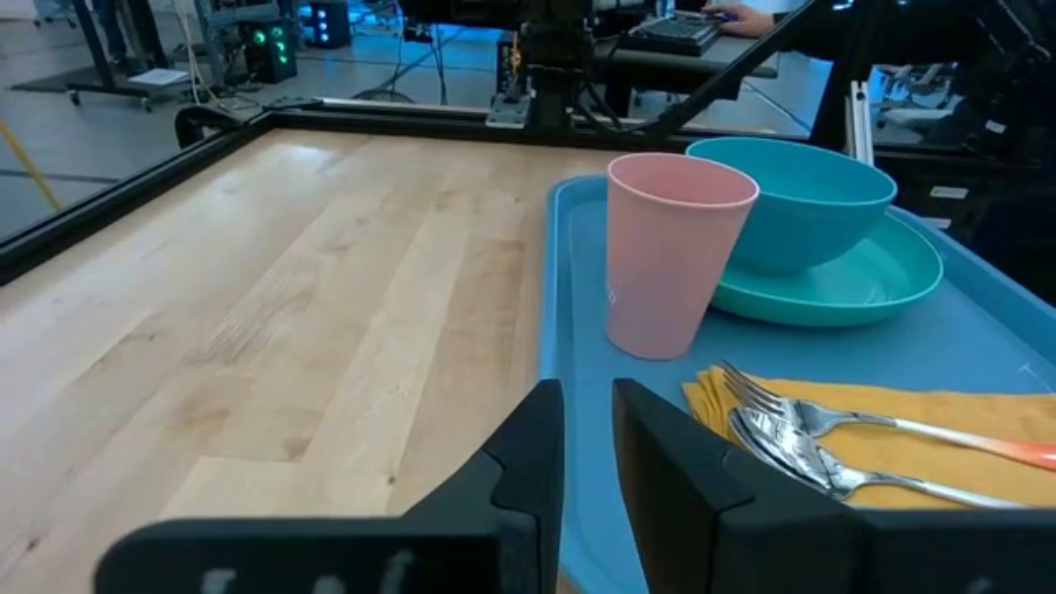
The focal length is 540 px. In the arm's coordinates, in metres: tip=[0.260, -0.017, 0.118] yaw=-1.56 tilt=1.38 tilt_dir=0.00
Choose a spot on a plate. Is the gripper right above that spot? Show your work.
Plate: at (852, 291)
Going straight down, the gripper lands: below the picture
Offset right in the picture ≈ 0.248 m
Offset up in the picture ≈ 0.279 m
Picture right, in the arm's axes = (cos(yaw), sin(yaw)) = (cos(-1.56), sin(-1.56)) = (0.011, -1.000)
Picture up, in the arm's axes = (-sin(yaw), cos(yaw)) = (1.000, 0.011)
Move = offset right · picture right + offset up · picture up = 0.248 · (0.011, -1.000) + 0.279 · (1.000, 0.011) = (0.282, -0.245) m
Target = tip + move = (0.260, -0.017) + (0.282, -0.245) = (0.542, -0.262) m
Distance to move = √(0.282² + (-0.245)²) = 0.374 m
Lined up (within 0.02 m)? 0.374 ≥ 0.02, so no
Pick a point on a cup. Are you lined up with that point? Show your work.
Cup: at (662, 245)
Going straight down, the gripper lands: below the picture
Offset right in the picture ≈ 0.062 m
Offset up in the picture ≈ 0.180 m
Picture right, in the arm's axes = (cos(yaw), sin(yaw)) = (cos(-1.56), sin(-1.56)) = (0.011, -1.000)
Picture up, in the arm's axes = (-sin(yaw), cos(yaw)) = (1.000, 0.011)
Move = offset right · picture right + offset up · picture up = 0.062 · (0.011, -1.000) + 0.180 · (1.000, 0.011) = (0.181, -0.060) m
Target = tip + move = (0.260, -0.017) + (0.181, -0.060) = (0.441, -0.077) m
Distance to move = √(0.181² + (-0.060)²) = 0.191 m
Lined up (within 0.02 m)? 0.191 ≥ 0.02, so no
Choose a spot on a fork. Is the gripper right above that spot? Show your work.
Fork: at (815, 419)
Going straight down, the gripper lands: below the picture
Offset right in the picture ≈ 0.150 m
Offset up in the picture ≈ 0.129 m
Picture right, in the arm's axes = (cos(yaw), sin(yaw)) = (cos(-1.56), sin(-1.56)) = (0.011, -1.000)
Picture up, in the arm's axes = (-sin(yaw), cos(yaw)) = (1.000, 0.011)
Move = offset right · picture right + offset up · picture up = 0.150 · (0.011, -1.000) + 0.129 · (1.000, 0.011) = (0.131, -0.149) m
Target = tip + move = (0.260, -0.017) + (0.131, -0.149) = (0.391, -0.166) m
Distance to move = √(0.131² + (-0.149)²) = 0.198 m
Lined up (within 0.02 m)? 0.198 ≥ 0.02, so no
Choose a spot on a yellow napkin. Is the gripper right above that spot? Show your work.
Yellow napkin: at (1010, 418)
Going straight down, the gripper lands: below the picture
Offset right in the picture ≈ 0.273 m
Offset up in the picture ≈ 0.144 m
Picture right, in the arm's axes = (cos(yaw), sin(yaw)) = (cos(-1.56), sin(-1.56)) = (0.011, -1.000)
Picture up, in the arm's axes = (-sin(yaw), cos(yaw)) = (1.000, 0.011)
Move = offset right · picture right + offset up · picture up = 0.273 · (0.011, -1.000) + 0.144 · (1.000, 0.011) = (0.147, -0.271) m
Target = tip + move = (0.260, -0.017) + (0.147, -0.271) = (0.407, -0.288) m
Distance to move = √(0.147² + (-0.271)²) = 0.308 m
Lined up (within 0.02 m)? 0.308 ≥ 0.02, so no
